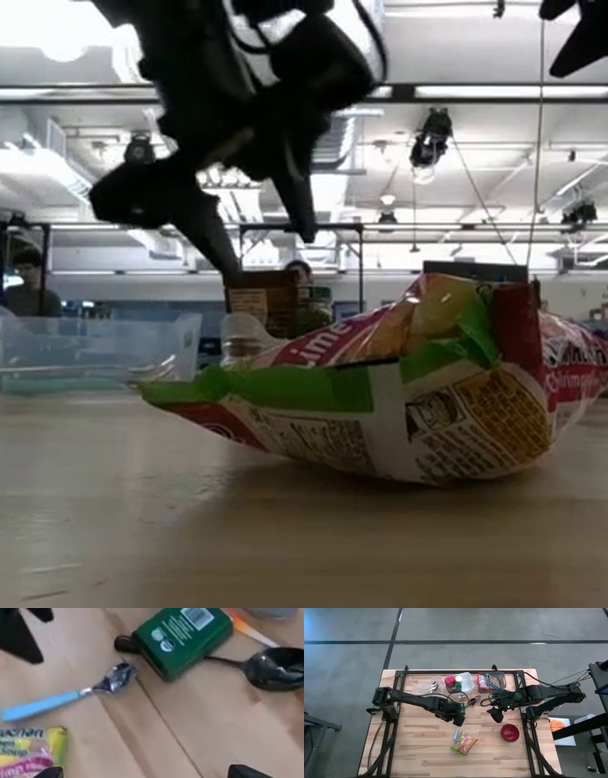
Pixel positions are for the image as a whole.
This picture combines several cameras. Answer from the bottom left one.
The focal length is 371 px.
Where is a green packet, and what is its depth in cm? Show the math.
Pixel: (183, 626)
Endpoints: (165, 608), (202, 658)
Apparent size = sqrt((202 - 165)^2 + (658 - 608)^2) = 62 px
True size: about 6.2 cm
Distance = focal length * true size / apparent size = 371 * 6.2 / 62 = 37.1 cm
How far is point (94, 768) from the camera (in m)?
0.37
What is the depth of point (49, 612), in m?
0.33
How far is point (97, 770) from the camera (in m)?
0.37
